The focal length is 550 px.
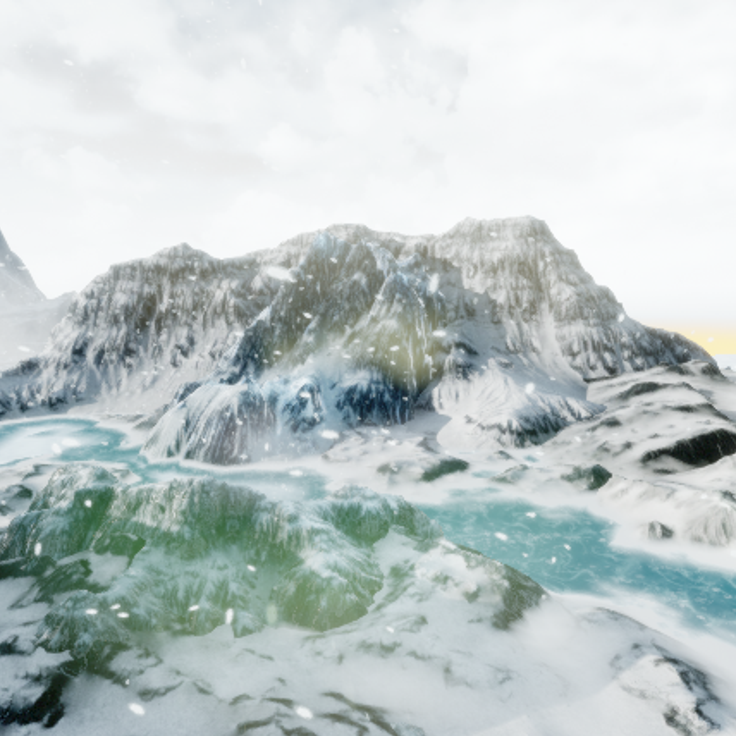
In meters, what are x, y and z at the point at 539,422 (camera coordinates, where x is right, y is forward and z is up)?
(3.71, 12.15, -1.21)

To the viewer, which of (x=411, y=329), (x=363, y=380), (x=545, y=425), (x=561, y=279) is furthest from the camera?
(x=561, y=279)

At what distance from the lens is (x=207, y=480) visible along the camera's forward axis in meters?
6.31

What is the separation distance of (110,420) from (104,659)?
11.5 metres

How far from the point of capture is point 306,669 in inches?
183

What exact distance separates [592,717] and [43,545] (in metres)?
5.61

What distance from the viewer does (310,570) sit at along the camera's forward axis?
5631mm

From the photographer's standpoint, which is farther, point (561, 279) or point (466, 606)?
point (561, 279)

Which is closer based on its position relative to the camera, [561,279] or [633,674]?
[633,674]

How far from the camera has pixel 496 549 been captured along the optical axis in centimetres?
768

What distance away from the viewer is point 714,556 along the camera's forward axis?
275 inches

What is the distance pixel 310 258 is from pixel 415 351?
5.12 metres

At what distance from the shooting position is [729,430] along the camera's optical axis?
9.42 metres

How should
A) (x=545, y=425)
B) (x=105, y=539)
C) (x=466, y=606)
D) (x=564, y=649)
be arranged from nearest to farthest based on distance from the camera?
(x=564, y=649)
(x=466, y=606)
(x=105, y=539)
(x=545, y=425)

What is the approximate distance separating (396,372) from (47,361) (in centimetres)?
1171

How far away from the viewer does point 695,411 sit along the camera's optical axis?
10.5 m

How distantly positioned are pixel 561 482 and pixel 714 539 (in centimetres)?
255

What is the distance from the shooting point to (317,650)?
4883 mm

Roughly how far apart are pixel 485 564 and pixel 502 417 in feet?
21.0

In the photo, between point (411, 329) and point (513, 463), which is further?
point (411, 329)

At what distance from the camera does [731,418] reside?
415 inches

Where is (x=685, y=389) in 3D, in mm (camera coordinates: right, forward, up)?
(6842, 12238, -497)

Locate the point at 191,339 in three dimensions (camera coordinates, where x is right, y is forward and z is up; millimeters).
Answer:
(-6020, 18499, 931)
